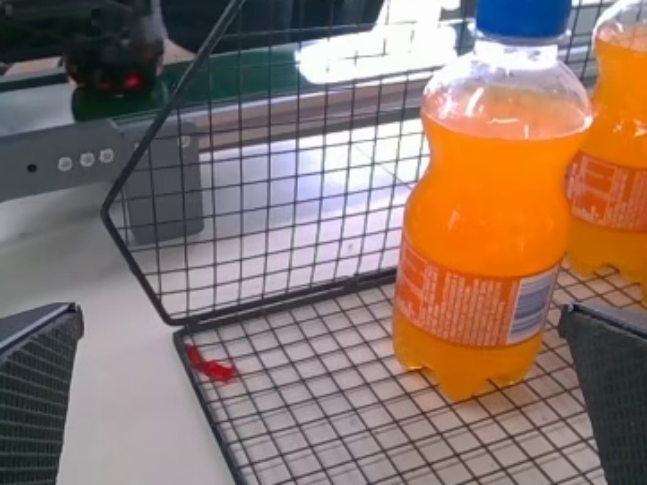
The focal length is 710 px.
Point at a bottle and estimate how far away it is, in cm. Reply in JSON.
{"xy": [504, 110], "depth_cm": 23.6}
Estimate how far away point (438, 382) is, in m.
0.30
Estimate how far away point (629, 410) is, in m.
0.08
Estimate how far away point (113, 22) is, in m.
0.35
